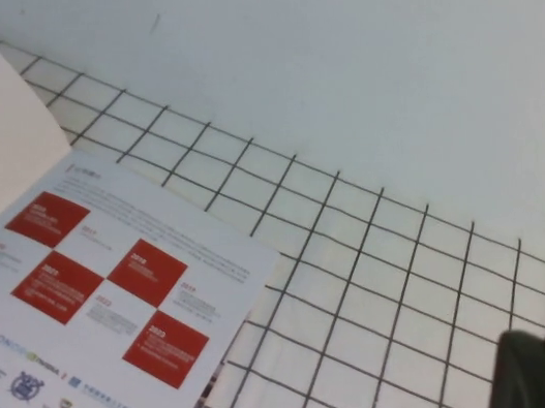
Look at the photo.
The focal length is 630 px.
Find how much deeper the spot at pixel column 421, row 194 is than the book at column 119, row 278 in this image. (Unit: millimeters) Number only.
121

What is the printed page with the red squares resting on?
The printed page is resting on a white surface with grid lines.

The spot at pixel column 276, row 53 is less than 1300 millimeters from camera, true?
yes

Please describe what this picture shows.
The picture shows a white printed page with red squares and small text, lying on a white surface marked with a dark grid, with a plain pale area behind it and a blurry dark object at the lower right edge.

Tell me how far into the scene the spot at pixel column 274, row 30 sits, measured from the camera. (Unit: millimeters) Number only.
553

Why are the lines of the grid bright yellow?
The lines of the grid are not yellow; they are dark.

How far away does the spot at pixel column 213, row 402 sit from the point where this was shot (millimeters)? Number only.
453

